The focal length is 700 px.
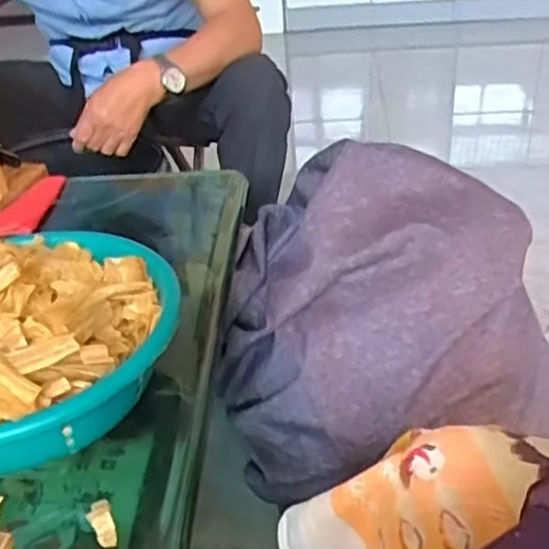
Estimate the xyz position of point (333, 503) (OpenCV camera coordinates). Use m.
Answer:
(0.043, 0.165, 0.497)

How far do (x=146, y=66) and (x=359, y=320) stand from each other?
0.56 metres

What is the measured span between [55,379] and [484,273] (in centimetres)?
49.3

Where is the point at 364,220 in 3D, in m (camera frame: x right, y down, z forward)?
(0.104, -0.062, 0.817)

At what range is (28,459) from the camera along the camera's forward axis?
1.636ft

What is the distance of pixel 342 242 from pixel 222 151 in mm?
589

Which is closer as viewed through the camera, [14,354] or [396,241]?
[14,354]

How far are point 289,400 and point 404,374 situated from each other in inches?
5.04

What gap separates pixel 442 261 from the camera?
0.78m

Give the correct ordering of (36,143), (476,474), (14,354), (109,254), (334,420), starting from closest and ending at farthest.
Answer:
(476,474) < (14,354) < (109,254) < (334,420) < (36,143)

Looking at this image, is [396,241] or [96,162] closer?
[396,241]

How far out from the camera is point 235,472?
1057 mm

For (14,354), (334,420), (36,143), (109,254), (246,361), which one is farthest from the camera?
(36,143)

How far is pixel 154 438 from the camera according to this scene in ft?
3.21

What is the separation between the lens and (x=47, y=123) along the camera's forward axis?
1.33 metres

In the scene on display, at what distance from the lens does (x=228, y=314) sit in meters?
0.83

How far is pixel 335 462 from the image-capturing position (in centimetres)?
76.7

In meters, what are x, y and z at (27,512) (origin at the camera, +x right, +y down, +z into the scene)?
(-0.308, 0.298, 0.865)

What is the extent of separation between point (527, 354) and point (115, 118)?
664 mm

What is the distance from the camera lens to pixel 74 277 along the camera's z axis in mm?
598

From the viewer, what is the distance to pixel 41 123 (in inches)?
52.67

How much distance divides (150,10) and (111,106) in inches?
16.51

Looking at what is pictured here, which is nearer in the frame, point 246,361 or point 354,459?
point 354,459
